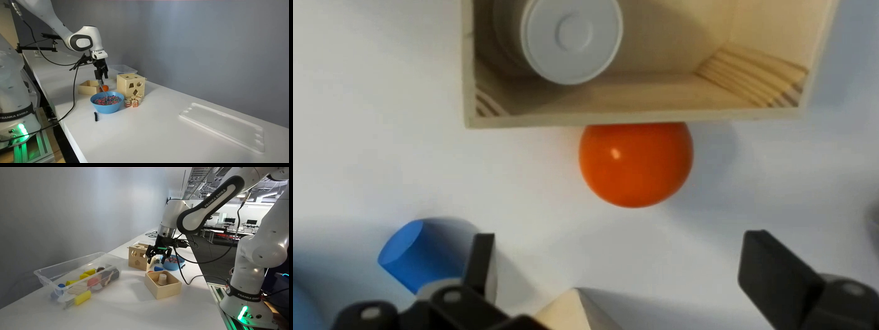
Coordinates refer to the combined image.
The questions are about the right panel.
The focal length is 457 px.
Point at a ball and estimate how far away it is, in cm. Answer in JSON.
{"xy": [634, 167], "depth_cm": 19.5}
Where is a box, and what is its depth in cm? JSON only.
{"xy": [664, 93], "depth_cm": 18.5}
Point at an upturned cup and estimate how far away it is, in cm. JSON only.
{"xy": [573, 30], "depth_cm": 15.3}
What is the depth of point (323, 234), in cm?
23.7
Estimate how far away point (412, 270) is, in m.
0.219
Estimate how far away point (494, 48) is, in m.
0.195
